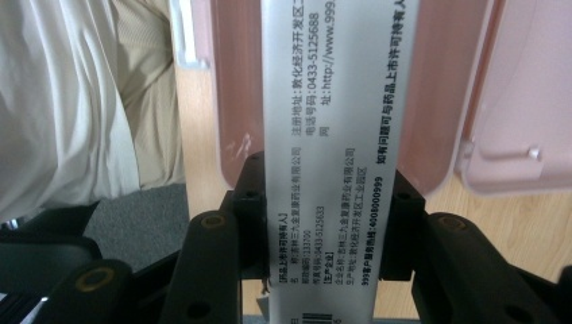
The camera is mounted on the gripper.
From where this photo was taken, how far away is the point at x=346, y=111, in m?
0.062

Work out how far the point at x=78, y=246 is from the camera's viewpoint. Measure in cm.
36.8

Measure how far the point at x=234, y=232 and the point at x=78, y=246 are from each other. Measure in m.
0.401

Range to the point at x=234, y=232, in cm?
6.8

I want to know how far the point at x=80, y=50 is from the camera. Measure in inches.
11.4

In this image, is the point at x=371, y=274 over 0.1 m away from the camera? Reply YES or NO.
NO.

